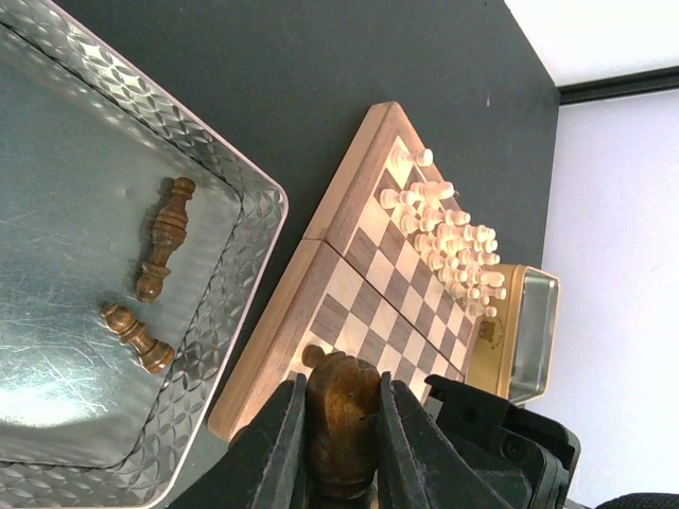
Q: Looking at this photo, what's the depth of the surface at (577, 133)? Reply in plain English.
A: Estimated at 799 mm.
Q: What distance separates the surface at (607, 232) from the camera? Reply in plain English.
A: Close to 745 mm.
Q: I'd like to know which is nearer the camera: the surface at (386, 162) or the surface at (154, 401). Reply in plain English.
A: Looks like the surface at (154, 401).
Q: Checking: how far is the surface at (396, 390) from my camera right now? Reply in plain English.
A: 81 mm.
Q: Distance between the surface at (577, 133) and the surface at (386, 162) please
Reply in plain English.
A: Approximately 643 mm.
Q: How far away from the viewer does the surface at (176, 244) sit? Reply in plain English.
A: Looks like 222 mm.
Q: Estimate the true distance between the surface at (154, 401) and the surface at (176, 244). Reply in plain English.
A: It comes to 90 mm.
